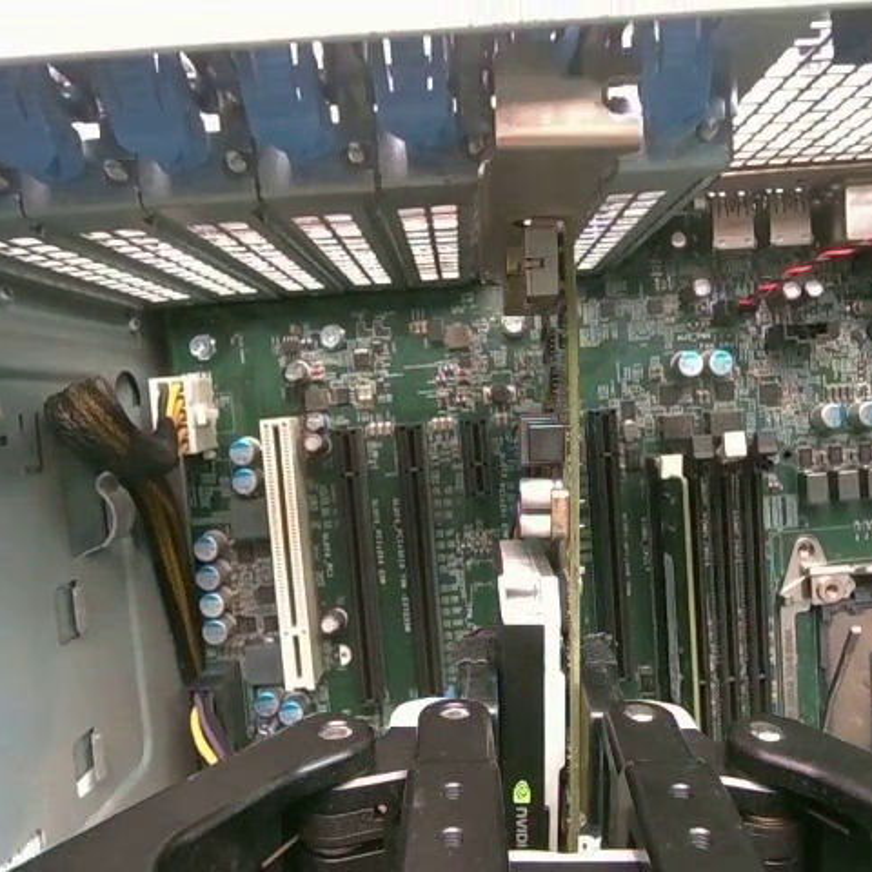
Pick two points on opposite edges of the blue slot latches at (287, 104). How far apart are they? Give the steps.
Real span ≈ 1.2 cm
Opposite edges: (246, 115), (323, 96)
Span in the image = √((323 - 246)² + (115 - 96)²) = 79 px
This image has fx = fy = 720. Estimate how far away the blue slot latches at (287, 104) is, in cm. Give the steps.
Depth = focal length × real span / span in the image = 720 × 1.2 / 79 = 10.9 cm
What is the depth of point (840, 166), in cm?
19.8
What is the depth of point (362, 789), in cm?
9.5
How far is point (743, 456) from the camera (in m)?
0.22
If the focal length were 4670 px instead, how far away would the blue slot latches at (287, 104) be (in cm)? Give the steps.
Depth = focal length × real span / span in the image = 4670 × 1.2 / 79 = 70.9 cm
